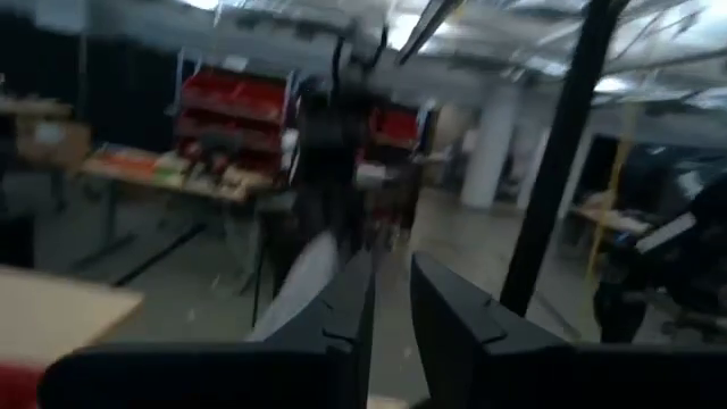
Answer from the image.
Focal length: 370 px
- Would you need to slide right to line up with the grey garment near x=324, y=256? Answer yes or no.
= No
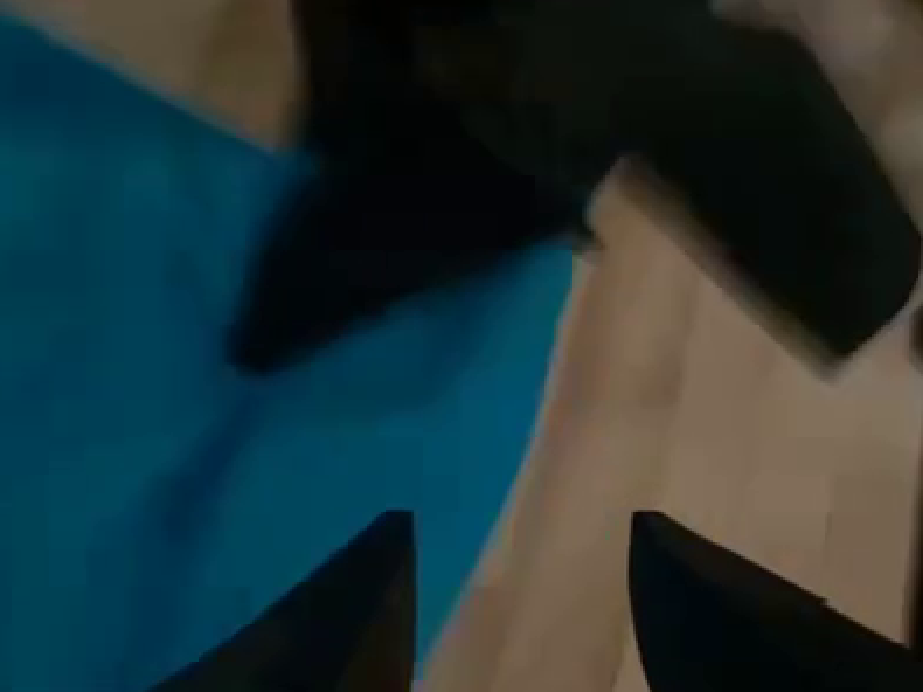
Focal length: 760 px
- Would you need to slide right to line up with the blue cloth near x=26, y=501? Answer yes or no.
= No
